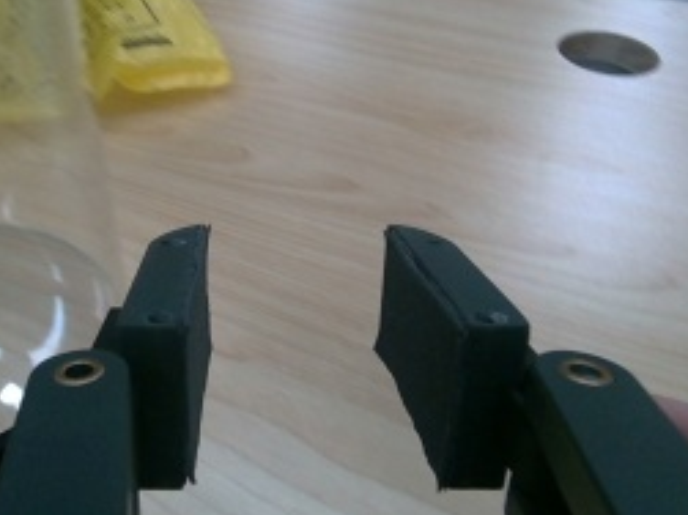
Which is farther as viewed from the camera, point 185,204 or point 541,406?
point 185,204

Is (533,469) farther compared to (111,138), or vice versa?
(111,138)

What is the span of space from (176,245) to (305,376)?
0.328ft

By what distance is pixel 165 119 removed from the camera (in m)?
0.274

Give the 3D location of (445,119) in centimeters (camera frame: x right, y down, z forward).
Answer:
(4.6, -6.5, 28.9)

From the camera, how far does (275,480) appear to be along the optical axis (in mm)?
162

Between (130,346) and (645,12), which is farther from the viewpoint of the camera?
(645,12)

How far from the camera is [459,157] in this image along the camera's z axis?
0.880 ft

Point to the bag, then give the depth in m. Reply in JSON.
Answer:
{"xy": [9, 34], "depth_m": 0.318}

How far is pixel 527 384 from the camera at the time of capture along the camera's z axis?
0.077 metres

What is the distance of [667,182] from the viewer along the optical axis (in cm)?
26.7

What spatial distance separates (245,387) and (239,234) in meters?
0.067

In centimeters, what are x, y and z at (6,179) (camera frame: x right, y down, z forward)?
(-14.6, -3.4, 23.8)

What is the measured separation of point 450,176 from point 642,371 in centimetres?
10.2

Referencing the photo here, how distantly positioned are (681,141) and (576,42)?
95 millimetres

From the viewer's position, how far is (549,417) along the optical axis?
7.0 cm

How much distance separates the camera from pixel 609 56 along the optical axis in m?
0.340

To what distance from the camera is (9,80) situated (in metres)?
0.288
